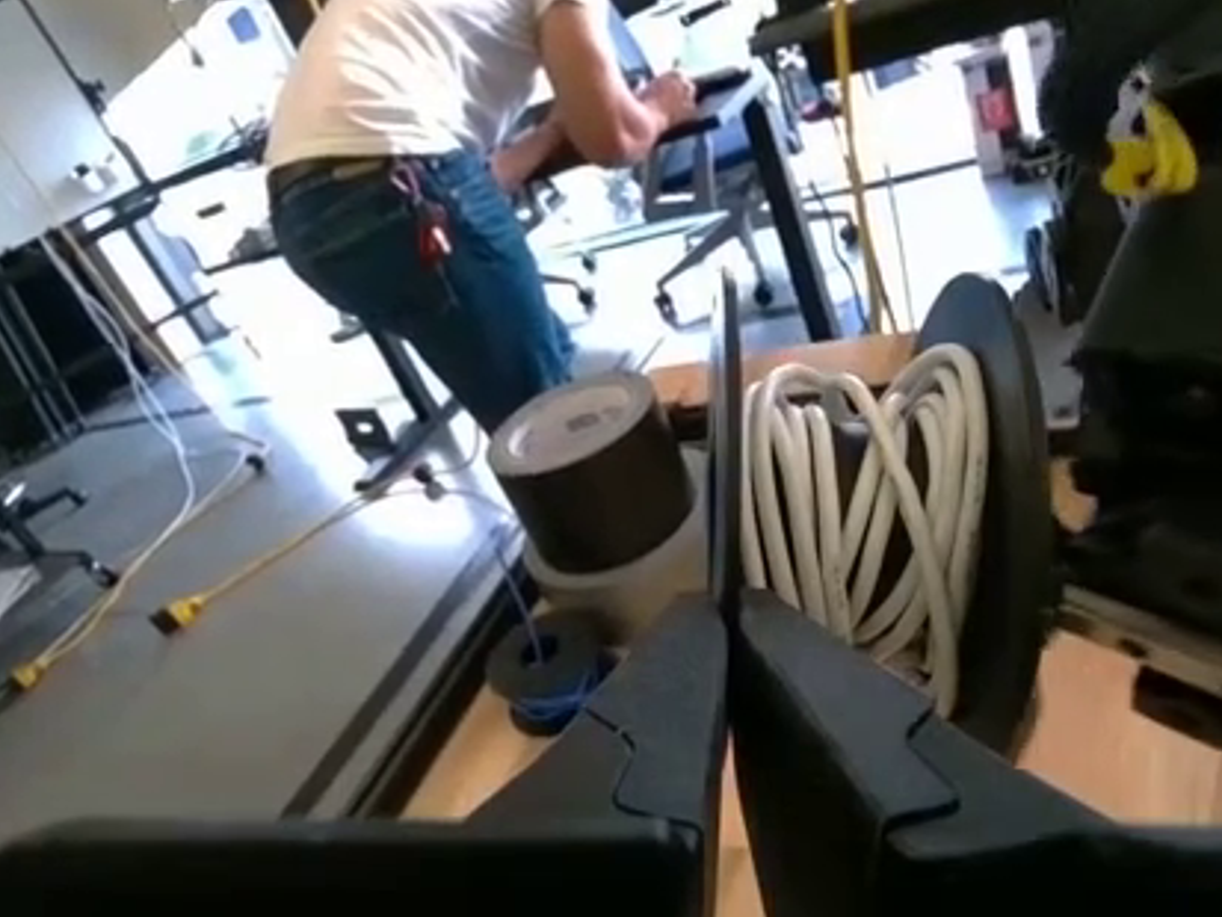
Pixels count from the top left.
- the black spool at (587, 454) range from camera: 52.5 centimetres
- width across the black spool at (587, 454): 9.9 centimetres
